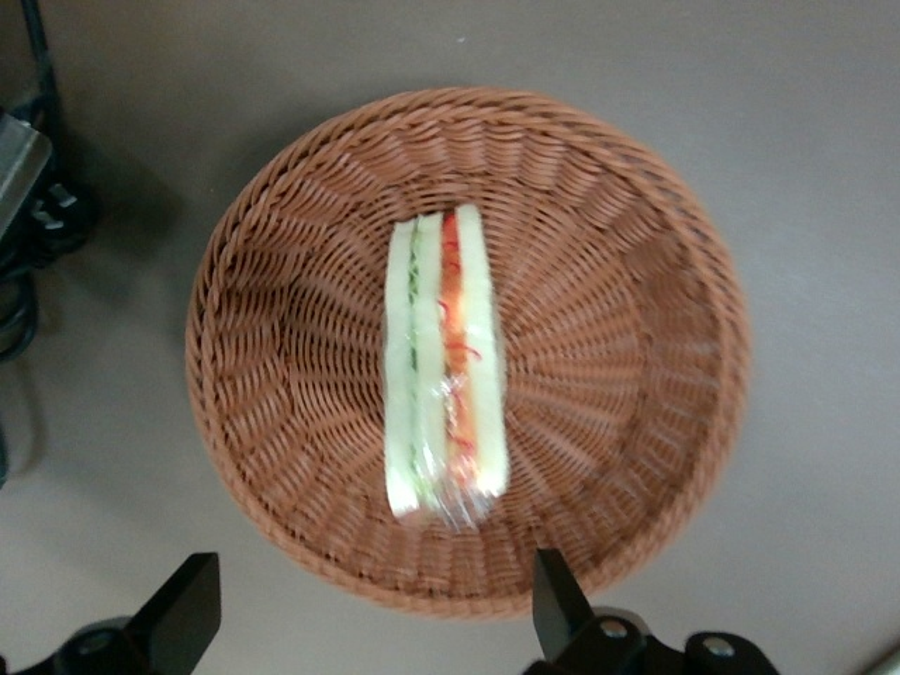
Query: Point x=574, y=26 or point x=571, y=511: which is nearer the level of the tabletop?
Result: Point x=574, y=26
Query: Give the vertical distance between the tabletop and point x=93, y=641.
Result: ~24.1 cm
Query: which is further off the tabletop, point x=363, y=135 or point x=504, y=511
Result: Point x=363, y=135
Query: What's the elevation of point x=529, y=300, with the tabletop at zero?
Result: ~1.6 cm
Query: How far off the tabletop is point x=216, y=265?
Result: ~5.5 cm
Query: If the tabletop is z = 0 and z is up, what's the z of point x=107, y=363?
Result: ~0.0 cm
